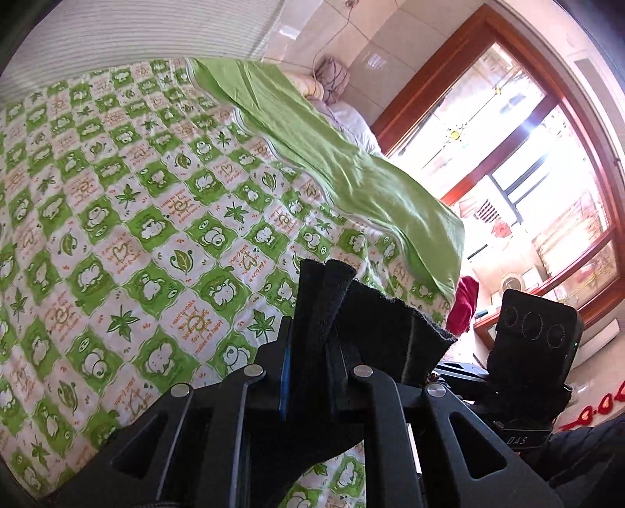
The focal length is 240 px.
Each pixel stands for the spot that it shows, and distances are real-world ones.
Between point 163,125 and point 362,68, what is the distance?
164.9 centimetres

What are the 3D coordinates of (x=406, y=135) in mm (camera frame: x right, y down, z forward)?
(764, -981, 1573)

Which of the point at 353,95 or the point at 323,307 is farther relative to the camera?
the point at 353,95

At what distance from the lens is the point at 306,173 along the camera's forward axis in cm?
37.0

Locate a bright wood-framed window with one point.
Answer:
(539, 164)

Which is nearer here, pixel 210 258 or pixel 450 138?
pixel 210 258

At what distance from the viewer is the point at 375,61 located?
3.915 ft

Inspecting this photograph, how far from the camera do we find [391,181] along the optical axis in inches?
19.41

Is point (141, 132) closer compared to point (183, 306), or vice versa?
point (183, 306)

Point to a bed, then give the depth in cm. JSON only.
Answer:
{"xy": [117, 219], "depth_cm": 18.1}

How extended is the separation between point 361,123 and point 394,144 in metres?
0.44

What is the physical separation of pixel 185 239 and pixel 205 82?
35.1cm

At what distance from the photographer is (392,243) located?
354 mm

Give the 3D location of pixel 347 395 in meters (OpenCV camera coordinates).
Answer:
(0.013, 0.043, 0.068)

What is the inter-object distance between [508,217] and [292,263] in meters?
3.86

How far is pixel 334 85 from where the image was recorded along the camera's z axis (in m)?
1.23

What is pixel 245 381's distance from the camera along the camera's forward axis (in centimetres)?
6.9

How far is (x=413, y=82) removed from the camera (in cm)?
120.6

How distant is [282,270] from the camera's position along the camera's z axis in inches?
10.09
